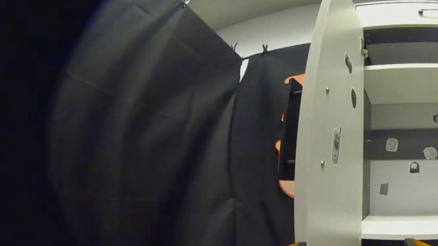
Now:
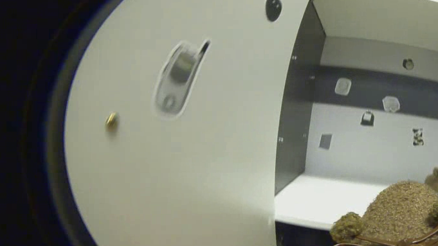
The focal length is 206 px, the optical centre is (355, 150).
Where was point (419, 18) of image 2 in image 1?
[437, 83]
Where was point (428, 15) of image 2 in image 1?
out of view
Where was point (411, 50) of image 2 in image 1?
out of view
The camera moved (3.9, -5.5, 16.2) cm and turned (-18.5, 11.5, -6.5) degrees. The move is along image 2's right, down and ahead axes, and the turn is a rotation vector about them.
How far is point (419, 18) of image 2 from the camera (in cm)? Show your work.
In image 1: (437, 83)
Lens distortion: too large to triangulate
Estimated depth ≈ 35.6 cm
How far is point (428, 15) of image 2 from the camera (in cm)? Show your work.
In image 1: out of view, so can't triangulate
Estimated depth ≈ 33.5 cm
